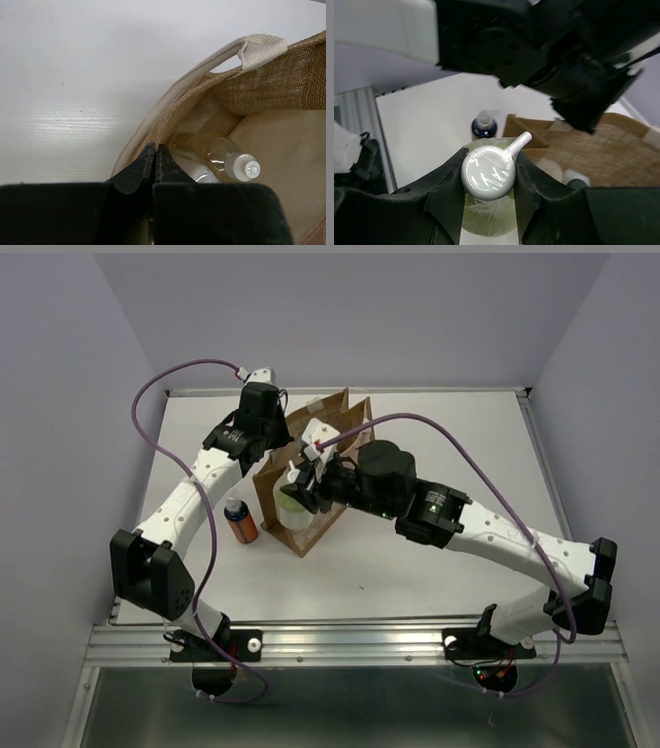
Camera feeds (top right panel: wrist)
Relative to the camera, the spot at pixel (451,148) is deeper than the pale yellow-green bottle at (486,221) by 38.7 cm.
Relative to the camera, the spot at pixel (530,42) sits at a depth of 13.3 cm.
The camera is separated from the spot at pixel (506,8) by 11.7 cm.
